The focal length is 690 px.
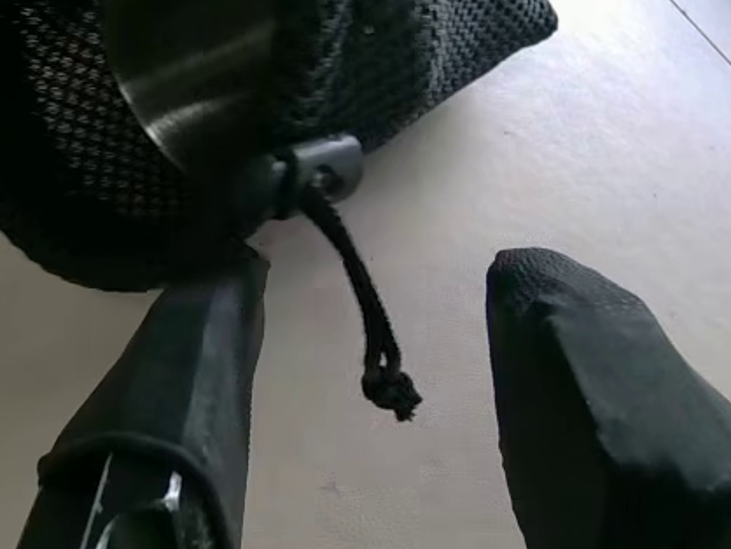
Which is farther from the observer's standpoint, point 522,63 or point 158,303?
point 522,63

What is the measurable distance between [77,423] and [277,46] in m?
0.061

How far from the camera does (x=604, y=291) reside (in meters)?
0.075

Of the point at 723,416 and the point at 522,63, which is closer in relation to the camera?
the point at 723,416

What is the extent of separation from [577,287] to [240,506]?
4.1 cm

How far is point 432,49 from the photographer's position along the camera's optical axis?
0.126 metres

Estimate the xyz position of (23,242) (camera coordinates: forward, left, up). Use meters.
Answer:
(0.121, 0.062, 0.006)

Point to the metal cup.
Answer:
(184, 42)

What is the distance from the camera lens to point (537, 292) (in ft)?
0.252

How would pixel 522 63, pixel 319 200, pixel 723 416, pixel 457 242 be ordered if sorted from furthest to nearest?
1. pixel 522 63
2. pixel 457 242
3. pixel 319 200
4. pixel 723 416

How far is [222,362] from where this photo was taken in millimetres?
69

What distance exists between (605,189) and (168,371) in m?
0.162

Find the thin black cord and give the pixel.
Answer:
(369,303)

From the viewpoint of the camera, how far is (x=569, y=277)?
3.06 inches

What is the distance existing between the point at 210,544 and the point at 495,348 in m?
0.044

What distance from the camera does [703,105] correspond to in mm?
230

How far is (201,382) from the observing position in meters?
0.064

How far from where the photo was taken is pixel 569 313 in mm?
72

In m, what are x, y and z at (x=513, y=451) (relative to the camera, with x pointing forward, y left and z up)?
(0.083, -0.017, -0.020)
